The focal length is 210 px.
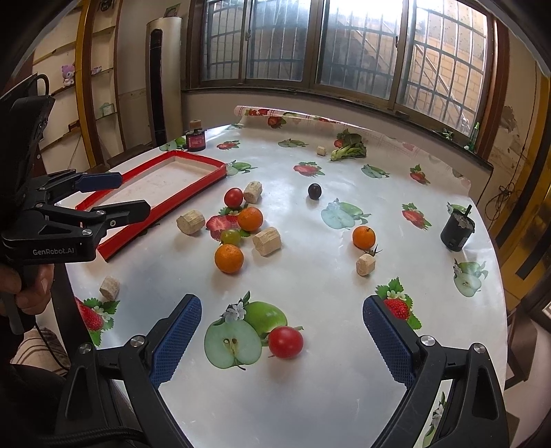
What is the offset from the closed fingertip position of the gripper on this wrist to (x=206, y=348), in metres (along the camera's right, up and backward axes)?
(-0.075, -0.073, -0.051)

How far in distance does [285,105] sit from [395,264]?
1.490 m

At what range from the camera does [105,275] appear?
22.0 cm

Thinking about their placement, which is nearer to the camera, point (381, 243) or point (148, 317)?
point (148, 317)

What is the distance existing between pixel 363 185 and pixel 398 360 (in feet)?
1.442

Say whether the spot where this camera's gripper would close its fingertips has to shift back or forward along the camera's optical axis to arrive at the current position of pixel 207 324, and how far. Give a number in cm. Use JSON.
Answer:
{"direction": "forward", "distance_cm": 7.0}

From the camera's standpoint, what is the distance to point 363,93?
3.677ft

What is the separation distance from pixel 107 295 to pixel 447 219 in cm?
65.8

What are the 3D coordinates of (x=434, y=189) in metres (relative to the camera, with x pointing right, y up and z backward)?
(0.458, 0.142, -0.499)

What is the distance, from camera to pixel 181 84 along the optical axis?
160.6 centimetres

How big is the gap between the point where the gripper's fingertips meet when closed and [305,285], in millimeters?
124

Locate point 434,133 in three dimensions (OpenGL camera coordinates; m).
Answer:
(0.919, 0.623, -0.905)

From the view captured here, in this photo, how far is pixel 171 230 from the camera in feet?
0.979

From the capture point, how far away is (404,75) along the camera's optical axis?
34.95 inches

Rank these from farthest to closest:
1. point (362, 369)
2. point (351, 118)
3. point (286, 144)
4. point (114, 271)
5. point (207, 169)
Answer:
point (351, 118)
point (286, 144)
point (207, 169)
point (114, 271)
point (362, 369)

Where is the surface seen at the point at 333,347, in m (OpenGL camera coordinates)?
(0.053, -0.112, -0.192)

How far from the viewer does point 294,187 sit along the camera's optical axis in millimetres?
409

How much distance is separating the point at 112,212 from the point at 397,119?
4.656 feet

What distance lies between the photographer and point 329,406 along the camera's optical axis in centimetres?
14.5

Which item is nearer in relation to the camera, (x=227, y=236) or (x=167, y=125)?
(x=227, y=236)

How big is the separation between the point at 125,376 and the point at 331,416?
0.584ft

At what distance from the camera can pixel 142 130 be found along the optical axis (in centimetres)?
171.9

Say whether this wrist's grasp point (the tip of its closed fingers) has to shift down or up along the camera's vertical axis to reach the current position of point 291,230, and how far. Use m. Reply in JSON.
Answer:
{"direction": "up", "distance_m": 0.047}

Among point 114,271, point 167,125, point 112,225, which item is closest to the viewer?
point 112,225

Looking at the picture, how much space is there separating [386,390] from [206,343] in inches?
7.48

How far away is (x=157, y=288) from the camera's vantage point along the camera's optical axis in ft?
0.727

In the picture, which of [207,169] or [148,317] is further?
[207,169]
